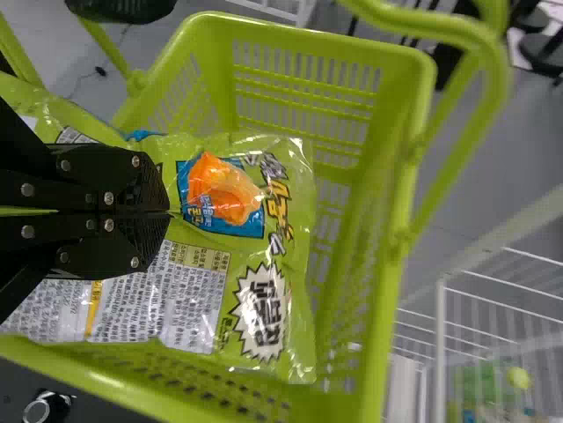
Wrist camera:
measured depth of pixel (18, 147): 3.7 inches
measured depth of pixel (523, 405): 21.1 inches
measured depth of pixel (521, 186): 62.1 inches
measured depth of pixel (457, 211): 57.5 inches
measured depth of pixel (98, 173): 4.8 inches
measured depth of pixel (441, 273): 18.1 inches
